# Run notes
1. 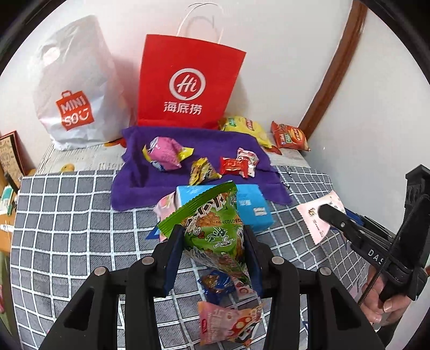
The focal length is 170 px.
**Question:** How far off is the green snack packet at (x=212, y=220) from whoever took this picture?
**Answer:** Approximately 106 millimetres

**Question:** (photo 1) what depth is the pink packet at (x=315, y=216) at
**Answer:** Approximately 171 millimetres

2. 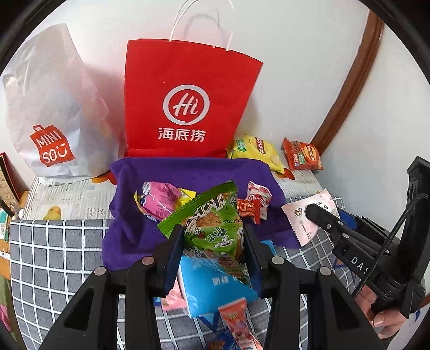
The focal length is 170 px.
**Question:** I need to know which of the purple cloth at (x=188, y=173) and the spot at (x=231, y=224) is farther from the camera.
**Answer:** The purple cloth at (x=188, y=173)

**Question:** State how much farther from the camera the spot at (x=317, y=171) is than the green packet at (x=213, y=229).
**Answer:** Approximately 546 millimetres

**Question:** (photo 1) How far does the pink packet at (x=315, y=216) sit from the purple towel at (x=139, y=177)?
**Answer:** Approximately 289 millimetres

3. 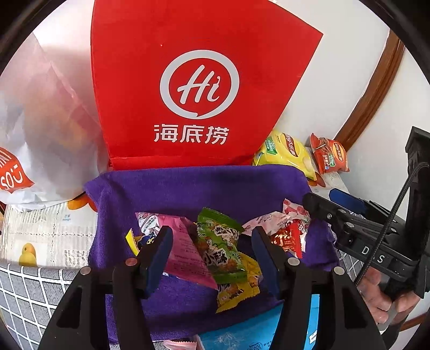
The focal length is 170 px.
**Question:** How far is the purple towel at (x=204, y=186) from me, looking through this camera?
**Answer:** Approximately 251 millimetres

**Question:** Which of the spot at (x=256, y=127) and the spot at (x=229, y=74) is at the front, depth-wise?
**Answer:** The spot at (x=229, y=74)

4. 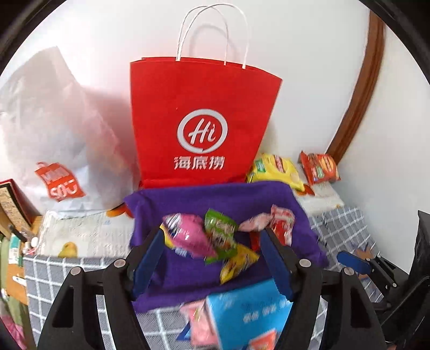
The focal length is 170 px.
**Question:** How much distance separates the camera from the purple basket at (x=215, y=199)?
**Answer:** Approximately 354 millimetres

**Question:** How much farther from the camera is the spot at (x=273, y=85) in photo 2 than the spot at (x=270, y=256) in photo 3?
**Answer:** 301 millimetres

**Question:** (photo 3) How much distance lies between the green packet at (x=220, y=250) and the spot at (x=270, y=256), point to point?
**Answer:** Approximately 80 millimetres

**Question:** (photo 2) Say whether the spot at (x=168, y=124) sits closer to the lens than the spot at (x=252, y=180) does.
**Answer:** Yes

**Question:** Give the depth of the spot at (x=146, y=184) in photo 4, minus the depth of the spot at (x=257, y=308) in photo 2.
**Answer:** 99 millimetres

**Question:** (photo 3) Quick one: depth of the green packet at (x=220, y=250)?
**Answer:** Approximately 153 millimetres

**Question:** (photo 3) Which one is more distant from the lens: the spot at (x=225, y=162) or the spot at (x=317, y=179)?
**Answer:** The spot at (x=317, y=179)

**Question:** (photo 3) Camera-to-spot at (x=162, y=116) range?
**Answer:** Approximately 170 millimetres

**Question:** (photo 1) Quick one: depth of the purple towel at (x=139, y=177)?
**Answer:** Approximately 287 millimetres

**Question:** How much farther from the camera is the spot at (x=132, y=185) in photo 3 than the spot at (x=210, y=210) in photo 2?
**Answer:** 99 millimetres

